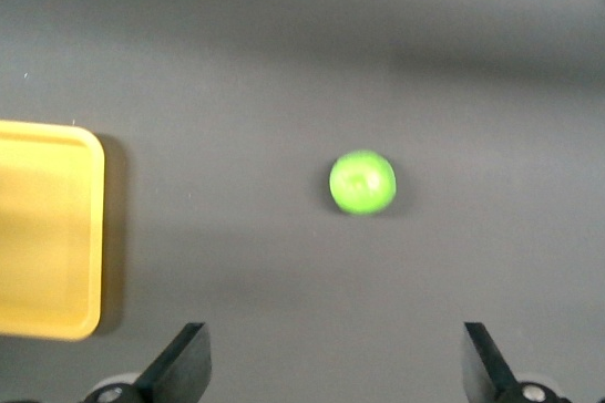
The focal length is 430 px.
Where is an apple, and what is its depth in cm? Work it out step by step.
Position in the image: (361, 183)
Opposite edges: (328, 182), (396, 182)
Size in pixels = 396 − 328 = 68 px
Real size ≈ 7.6 cm
Distance from the camera = focal length × real size / size in pixels = 430 × 7.6 / 68 = 48.1 cm
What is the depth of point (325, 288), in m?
0.546
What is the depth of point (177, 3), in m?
0.516
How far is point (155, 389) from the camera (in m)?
0.115
